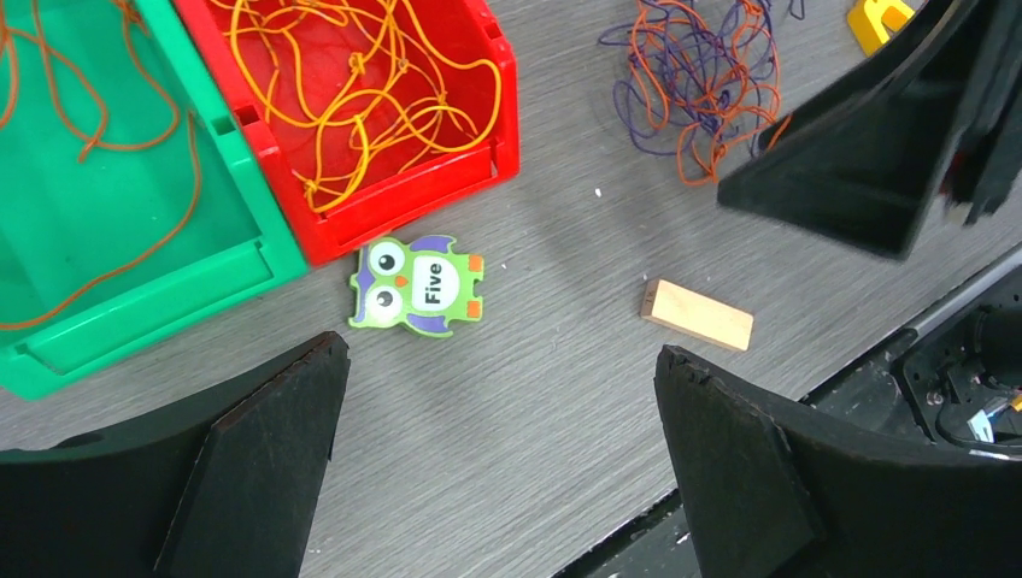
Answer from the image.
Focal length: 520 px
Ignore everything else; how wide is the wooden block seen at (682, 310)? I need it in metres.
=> Approximately 0.026 metres
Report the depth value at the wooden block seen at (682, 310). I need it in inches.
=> Approximately 12.8 inches
